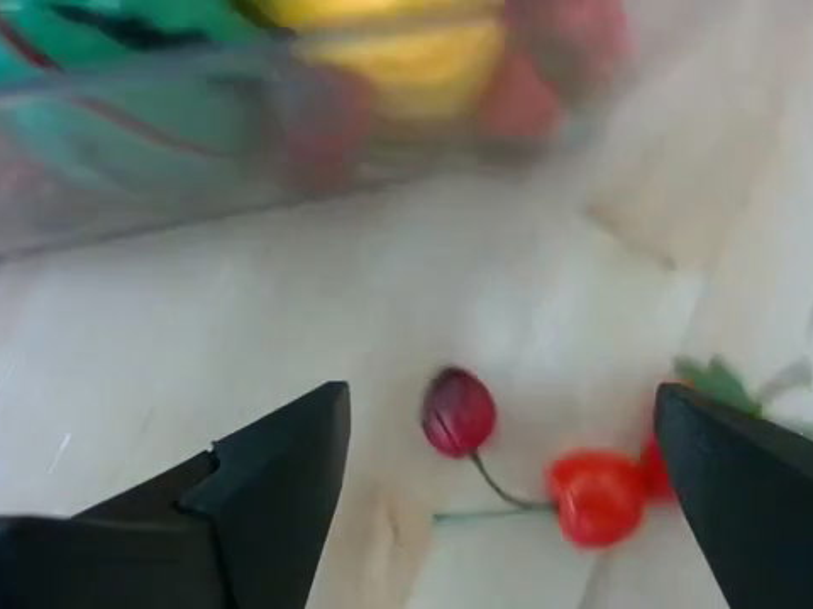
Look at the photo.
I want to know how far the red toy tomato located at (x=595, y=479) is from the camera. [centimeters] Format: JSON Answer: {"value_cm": 13.9}
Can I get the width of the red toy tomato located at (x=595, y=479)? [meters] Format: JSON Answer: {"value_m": 0.023}
